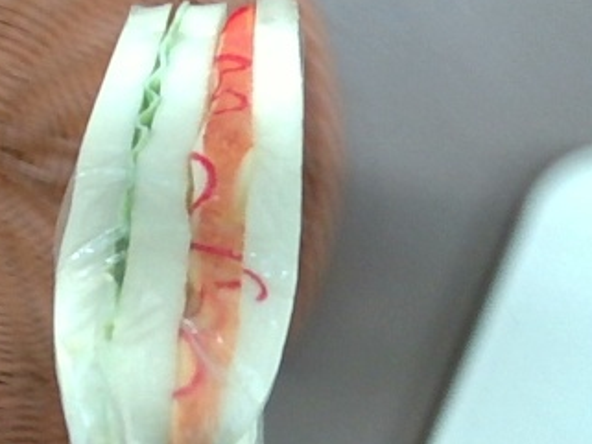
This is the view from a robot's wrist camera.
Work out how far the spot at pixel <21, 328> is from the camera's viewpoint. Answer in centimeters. Around 30.9 cm.
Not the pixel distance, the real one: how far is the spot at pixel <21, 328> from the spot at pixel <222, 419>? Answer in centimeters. Best guess: 20.7 cm.
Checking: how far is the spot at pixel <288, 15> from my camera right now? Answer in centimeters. The camera is 17.6 cm from the spot at pixel <288, 15>.
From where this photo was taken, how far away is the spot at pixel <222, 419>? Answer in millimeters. The camera is 133 mm from the spot at pixel <222, 419>.
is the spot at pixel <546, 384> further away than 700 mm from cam No
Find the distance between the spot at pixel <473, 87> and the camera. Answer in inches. About 11.9 in from the camera.
